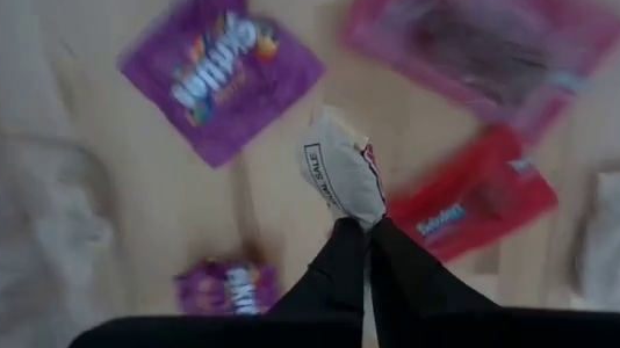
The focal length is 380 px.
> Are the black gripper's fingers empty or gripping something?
Gripping something
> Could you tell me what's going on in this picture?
A black gripper holds a small white packet above a pale surface scattered with purple, red and whitish packets, most of them blurry.
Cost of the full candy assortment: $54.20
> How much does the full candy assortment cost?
$54.20
> Compute the depth of the red packet near [474, 204] in camera coordinates. Report lengths in cm.
about 19.5 centimeters
